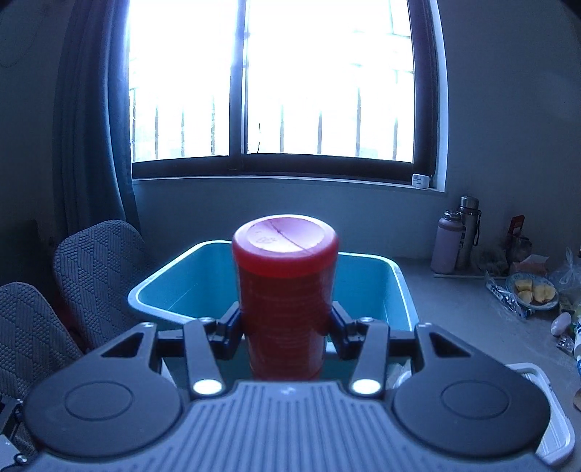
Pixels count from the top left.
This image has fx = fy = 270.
Input: I'm trying to tell which is farther from the camera, the surface at (73, 297) or the surface at (337, 36).
Output: Probably the surface at (337, 36).
Input: For this image, determine the depth of the surface at (370, 102). Use m.
Output: Its depth is about 0.881 m.
Input: Determine the distance from the surface at (337, 36) to the surface at (370, 102). Use m.
Output: Around 0.304 m.
